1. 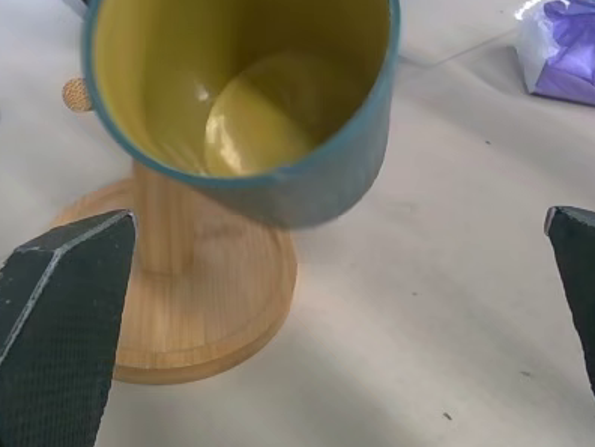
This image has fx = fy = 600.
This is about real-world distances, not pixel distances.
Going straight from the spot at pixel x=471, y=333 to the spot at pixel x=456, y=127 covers 18.3 cm.
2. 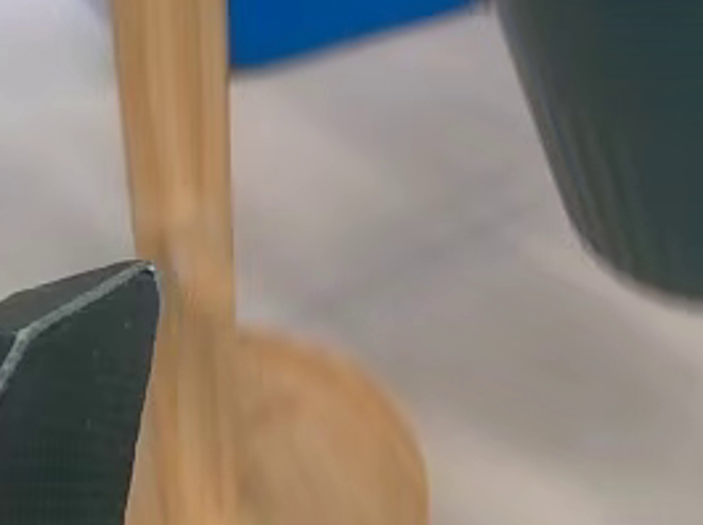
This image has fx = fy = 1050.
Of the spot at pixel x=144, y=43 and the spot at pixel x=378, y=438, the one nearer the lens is the spot at pixel x=144, y=43.
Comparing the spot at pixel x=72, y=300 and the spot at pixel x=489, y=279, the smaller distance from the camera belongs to the spot at pixel x=72, y=300.
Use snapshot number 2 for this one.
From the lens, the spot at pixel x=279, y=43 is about 47.9 cm away.
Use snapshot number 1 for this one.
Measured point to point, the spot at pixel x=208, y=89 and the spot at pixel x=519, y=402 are 17.6 cm apart.
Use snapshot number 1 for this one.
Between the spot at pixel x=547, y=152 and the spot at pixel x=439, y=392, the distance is 21.6 cm.
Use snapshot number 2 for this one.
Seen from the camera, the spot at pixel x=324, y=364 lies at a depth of 32.3 cm.
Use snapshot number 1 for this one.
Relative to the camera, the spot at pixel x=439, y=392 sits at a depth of 24.7 cm.
